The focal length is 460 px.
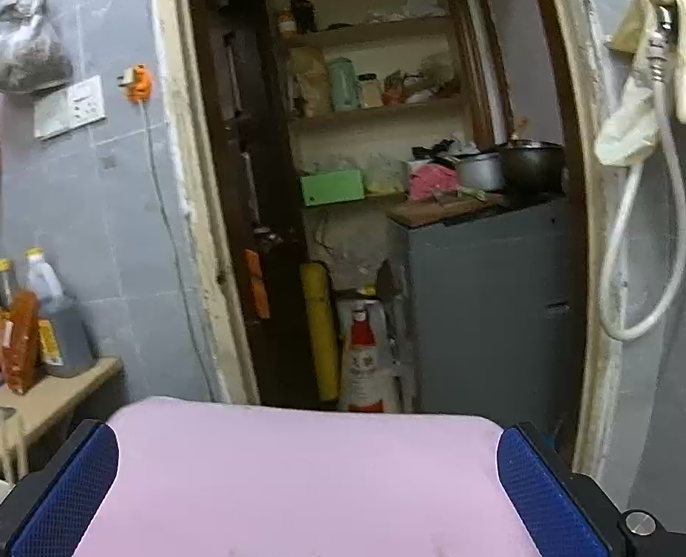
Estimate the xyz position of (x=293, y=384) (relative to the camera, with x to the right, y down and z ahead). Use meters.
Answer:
(-0.174, 0.375, 1.573)

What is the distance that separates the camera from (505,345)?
1151 millimetres

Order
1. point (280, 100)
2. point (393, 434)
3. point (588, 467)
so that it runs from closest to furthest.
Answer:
point (393, 434) < point (588, 467) < point (280, 100)

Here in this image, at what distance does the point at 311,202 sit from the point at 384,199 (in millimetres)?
332

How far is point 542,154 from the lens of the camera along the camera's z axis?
107.9 cm

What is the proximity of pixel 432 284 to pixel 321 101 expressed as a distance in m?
1.176

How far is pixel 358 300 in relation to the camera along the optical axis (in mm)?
1943

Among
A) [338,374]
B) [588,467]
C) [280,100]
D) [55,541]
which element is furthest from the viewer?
[338,374]

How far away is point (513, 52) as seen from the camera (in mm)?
1421

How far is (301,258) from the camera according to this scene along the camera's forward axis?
1.764 meters

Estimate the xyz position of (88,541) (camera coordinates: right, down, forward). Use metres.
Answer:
(-0.237, 0.251, 0.328)

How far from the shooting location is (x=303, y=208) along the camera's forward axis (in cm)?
196.2

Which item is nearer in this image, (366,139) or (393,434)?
(393,434)

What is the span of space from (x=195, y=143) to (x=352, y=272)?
50.92 inches

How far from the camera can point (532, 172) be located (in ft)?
3.628

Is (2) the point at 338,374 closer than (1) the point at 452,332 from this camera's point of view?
No

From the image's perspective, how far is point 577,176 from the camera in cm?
75.9

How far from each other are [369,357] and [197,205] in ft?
3.709

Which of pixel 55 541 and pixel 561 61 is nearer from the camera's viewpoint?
pixel 55 541

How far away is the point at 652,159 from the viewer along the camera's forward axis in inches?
24.87

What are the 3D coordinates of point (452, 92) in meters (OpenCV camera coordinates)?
(0.499, -0.829, 1.879)

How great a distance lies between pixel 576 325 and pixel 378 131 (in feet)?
4.588

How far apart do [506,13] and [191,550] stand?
5.699ft
